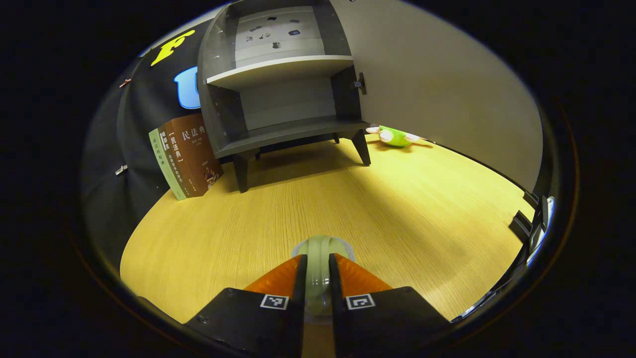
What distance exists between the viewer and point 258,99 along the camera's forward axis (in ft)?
1.541

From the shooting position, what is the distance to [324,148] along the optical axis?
58.8cm

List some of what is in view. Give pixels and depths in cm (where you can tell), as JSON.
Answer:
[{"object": "cabinet", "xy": [283, 89], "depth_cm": 47.0}, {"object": "table", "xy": [397, 208], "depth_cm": 24.8}, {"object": "pale ring", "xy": [320, 253]}]

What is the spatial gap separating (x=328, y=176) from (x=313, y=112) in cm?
31.6

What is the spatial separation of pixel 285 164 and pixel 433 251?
0.463 m

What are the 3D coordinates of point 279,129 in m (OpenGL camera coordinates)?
(-0.093, 0.150, -0.380)

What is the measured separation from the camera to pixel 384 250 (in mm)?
181

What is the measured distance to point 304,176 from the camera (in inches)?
16.12

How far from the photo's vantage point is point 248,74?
0.256 m

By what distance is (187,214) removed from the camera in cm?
31.3

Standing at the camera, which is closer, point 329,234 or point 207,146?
point 329,234

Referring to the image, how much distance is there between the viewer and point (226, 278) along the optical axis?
15.7 centimetres

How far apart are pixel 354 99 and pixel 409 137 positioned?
215mm

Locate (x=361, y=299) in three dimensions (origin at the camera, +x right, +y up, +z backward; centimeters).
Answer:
(2.4, -7.2, -6.1)

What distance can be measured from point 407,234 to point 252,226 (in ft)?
0.842

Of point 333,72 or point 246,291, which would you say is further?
point 333,72

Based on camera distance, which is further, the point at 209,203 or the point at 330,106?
the point at 330,106

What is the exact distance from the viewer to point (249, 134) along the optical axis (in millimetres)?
431
